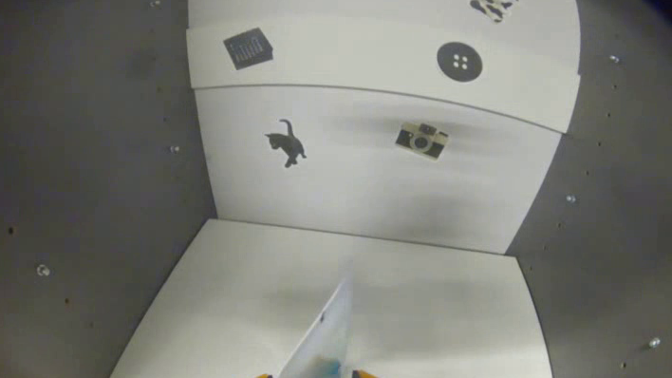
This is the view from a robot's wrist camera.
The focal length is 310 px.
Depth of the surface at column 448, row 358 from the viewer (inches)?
7.2 inches
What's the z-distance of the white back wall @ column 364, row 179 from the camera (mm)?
295 millimetres
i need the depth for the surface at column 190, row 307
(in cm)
20.9 centimetres
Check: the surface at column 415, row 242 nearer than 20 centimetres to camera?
no
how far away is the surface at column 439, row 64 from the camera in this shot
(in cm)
23.1 centimetres
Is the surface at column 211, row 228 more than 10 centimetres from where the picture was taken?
yes
